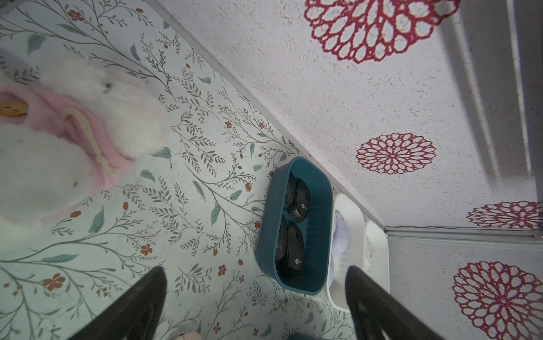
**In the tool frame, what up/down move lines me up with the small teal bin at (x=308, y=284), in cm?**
down: 28.3

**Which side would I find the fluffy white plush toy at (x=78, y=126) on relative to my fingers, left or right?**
left

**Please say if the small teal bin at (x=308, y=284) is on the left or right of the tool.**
right

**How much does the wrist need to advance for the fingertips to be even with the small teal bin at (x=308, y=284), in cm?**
18.3

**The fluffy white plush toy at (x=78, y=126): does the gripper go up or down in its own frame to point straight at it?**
up

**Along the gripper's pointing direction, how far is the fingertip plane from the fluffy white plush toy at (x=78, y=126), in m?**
0.100

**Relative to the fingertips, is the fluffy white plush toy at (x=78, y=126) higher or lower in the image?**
higher

